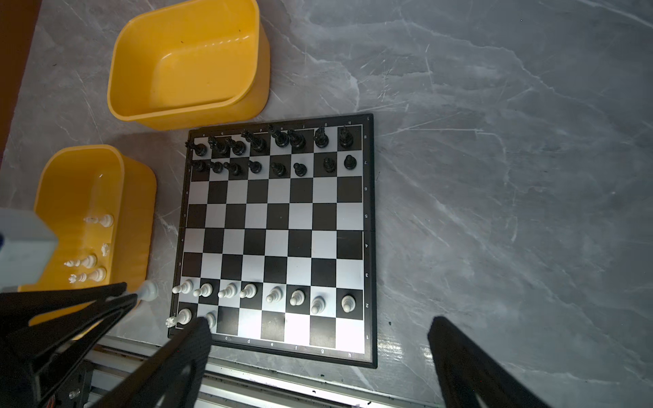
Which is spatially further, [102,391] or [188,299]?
[102,391]

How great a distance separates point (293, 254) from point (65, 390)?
1.342 ft

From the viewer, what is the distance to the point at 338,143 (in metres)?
0.303

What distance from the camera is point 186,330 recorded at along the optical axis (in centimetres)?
8.3

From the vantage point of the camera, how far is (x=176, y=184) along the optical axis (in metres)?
0.371

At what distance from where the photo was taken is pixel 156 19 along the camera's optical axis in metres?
0.351

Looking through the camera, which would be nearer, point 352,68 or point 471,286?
point 471,286

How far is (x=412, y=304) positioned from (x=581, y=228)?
193 millimetres

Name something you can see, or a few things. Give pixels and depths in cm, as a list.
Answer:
- checkered board [279,226]: 30.4 cm
- empty yellow tray [254,102]: 32.0 cm

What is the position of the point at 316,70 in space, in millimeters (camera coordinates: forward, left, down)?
(345, 3, -178)

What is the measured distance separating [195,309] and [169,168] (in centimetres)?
21.4

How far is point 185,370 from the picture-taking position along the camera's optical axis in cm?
8.0

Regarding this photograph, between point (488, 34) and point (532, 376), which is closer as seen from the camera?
point (532, 376)

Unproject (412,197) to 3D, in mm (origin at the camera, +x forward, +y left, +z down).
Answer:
(288, -117, 0)

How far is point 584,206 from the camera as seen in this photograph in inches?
9.76

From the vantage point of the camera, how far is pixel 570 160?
257 mm

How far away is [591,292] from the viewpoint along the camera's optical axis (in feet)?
0.774

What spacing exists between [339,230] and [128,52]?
42.6 cm
